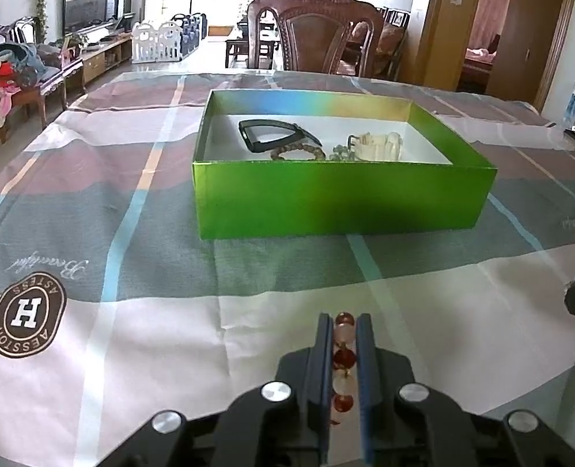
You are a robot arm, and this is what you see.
**Question:** distance from camera to point column 128, row 141?
**Answer:** ~450 mm

**Question:** depth of point column 346, row 96
**Answer:** ~436 mm

**Question:** How far is point column 215, row 30 from me, looking through this camera?
**Answer:** ~5194 mm

**Question:** Range to point column 42, row 240?
**Answer:** ~280 mm

**Question:** What's the depth to point column 219, row 105?
**Answer:** ~422 mm

**Question:** what depth is point column 212, row 392 at
**Answer:** ~192 mm

**Question:** Is point column 534, row 466 more distant from the camera than 98 mm? (Y/N)
**Answer:** N

